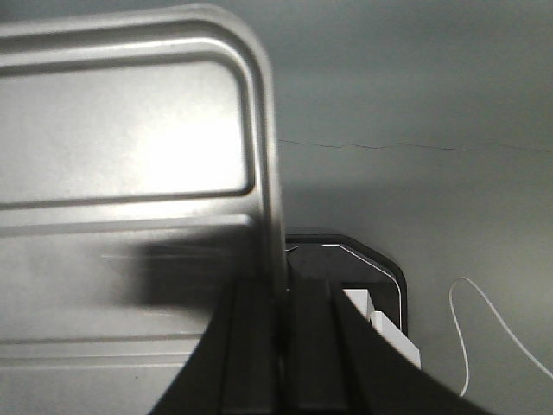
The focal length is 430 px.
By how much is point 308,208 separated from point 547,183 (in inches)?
18.93

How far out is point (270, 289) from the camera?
0.382ft

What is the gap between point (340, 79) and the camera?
95.1cm

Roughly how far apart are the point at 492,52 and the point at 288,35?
442mm

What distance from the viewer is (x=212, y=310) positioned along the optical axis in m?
0.134

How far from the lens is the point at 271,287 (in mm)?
120

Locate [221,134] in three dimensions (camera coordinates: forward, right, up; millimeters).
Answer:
(119, -15, 16)

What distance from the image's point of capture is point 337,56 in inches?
37.43

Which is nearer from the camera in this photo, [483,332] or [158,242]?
[158,242]

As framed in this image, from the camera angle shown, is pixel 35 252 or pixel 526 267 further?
pixel 526 267

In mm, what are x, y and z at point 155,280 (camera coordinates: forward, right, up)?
(125, -35, -26)

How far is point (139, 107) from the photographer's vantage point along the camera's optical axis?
0.372ft

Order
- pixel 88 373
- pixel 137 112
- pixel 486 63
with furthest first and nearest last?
pixel 486 63 > pixel 88 373 > pixel 137 112

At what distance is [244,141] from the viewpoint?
12.2 centimetres

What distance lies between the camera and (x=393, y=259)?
1011 mm

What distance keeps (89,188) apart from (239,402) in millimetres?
75

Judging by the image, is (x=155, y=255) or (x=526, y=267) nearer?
(x=155, y=255)

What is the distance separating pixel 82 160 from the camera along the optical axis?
0.117 metres

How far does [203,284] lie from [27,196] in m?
0.058

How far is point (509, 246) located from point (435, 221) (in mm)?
181

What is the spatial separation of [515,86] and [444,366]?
0.670 m

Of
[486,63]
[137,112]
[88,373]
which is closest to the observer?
[137,112]

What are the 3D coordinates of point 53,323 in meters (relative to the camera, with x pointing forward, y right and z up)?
(0.135, -0.070, -0.041)
